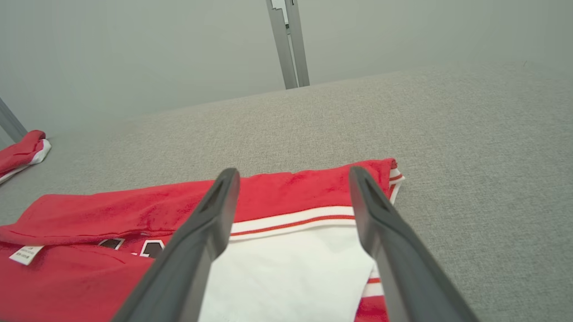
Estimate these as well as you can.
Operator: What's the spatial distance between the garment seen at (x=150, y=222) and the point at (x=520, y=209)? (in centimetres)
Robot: Roughly 33.0 centimetres
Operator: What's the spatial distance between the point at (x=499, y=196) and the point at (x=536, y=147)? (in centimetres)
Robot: Roughly 8.7 centimetres
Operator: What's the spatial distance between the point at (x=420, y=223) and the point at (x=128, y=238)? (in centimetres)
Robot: Roughly 27.8 centimetres
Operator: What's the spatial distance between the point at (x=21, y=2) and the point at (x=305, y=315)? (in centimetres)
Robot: Roughly 106.1 centimetres
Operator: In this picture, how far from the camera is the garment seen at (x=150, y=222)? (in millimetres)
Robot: Roughly 271 millimetres
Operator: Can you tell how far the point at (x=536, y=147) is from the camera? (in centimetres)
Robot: Roughly 26.9 centimetres
